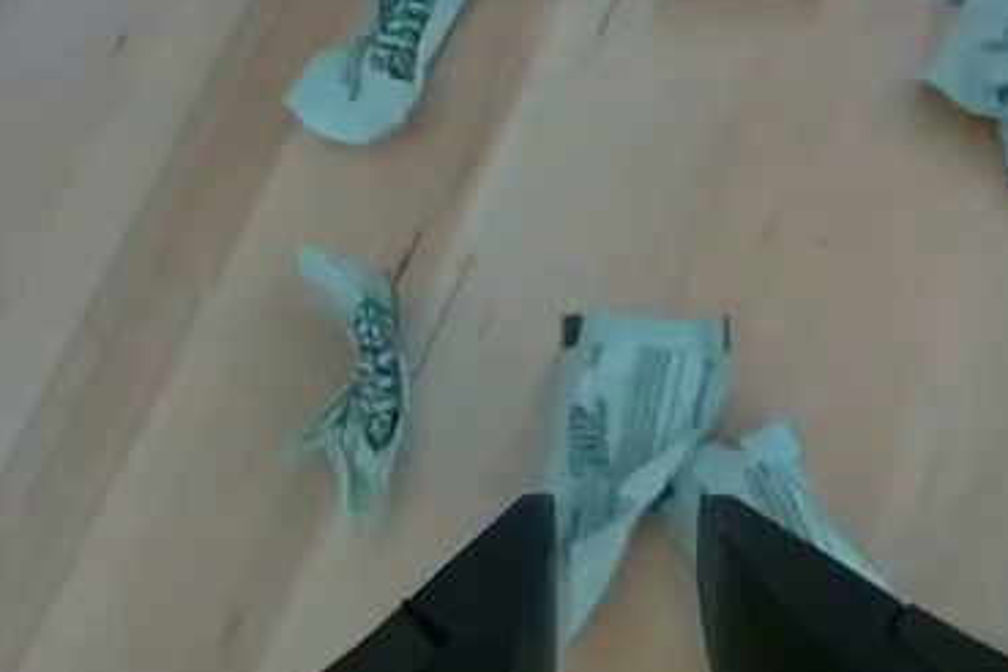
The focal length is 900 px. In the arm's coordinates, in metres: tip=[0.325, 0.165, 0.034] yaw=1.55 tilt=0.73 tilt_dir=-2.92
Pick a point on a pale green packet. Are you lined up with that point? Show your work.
Pale green packet: pixel (356, 91)
Where the gripper would land, going straight down: (676, 585)
Error right in the image ≈ -0.060 m
Error up in the image ≈ 0.101 m
Image right, in the arm's axes = (cos(yaw), sin(yaw)) = (cos(1.55), sin(1.55)) = (0.021, 1.000)
Image up, in the arm's axes = (-sin(yaw), cos(yaw)) = (-1.000, 0.021)
Move = error right * image right + error up * image up = -0.060 * (0.021, 1.000) + 0.101 * (-1.000, 0.021) = (-0.102, -0.058) m
Target = tip + move = (0.325, 0.165) + (-0.102, -0.058) = (0.223, 0.107) m
Length of the move = sqrt((-0.102)^2 + (-0.058)^2) = 0.117 m
Lined up (within 0.02 m)? 0.117 >= 0.02, so no
